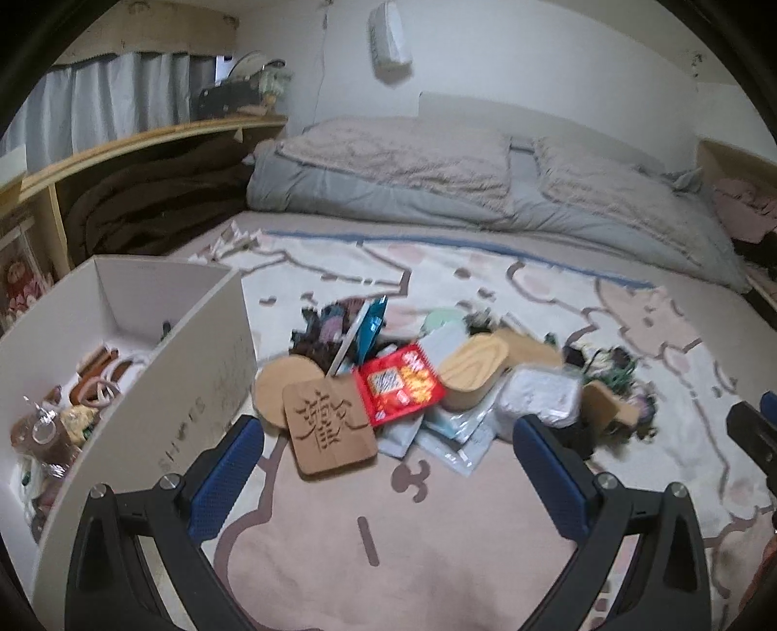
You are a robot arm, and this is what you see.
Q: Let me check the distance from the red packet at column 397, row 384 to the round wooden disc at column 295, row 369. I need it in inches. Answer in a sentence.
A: The distance from the red packet at column 397, row 384 to the round wooden disc at column 295, row 369 is 3.6 inches.
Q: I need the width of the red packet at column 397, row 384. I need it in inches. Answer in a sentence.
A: The red packet at column 397, row 384 has a width of 2.5 inches.
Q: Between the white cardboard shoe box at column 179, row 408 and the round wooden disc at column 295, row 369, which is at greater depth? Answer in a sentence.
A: Checking the white cardboard shoe box at column 179, row 408 against the round wooden disc at column 295, row 369, the farther from the camera turns out to be the round wooden disc.
